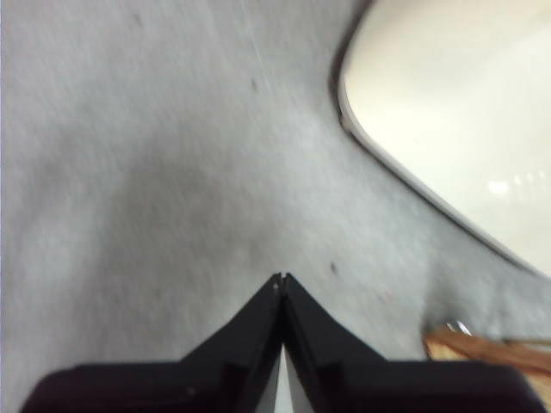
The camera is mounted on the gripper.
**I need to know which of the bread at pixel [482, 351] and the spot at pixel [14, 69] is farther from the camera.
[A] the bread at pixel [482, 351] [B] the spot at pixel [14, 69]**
[A] the bread at pixel [482, 351]

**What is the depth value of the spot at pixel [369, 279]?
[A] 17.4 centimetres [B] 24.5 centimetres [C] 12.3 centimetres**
[B] 24.5 centimetres

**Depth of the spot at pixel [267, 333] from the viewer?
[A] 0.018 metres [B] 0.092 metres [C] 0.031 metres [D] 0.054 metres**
[B] 0.092 metres

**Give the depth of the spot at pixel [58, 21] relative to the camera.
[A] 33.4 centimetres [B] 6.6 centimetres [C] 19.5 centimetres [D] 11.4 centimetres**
[C] 19.5 centimetres

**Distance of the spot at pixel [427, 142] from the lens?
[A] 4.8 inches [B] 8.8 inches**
[B] 8.8 inches

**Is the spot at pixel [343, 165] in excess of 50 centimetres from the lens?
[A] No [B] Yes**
[A] No

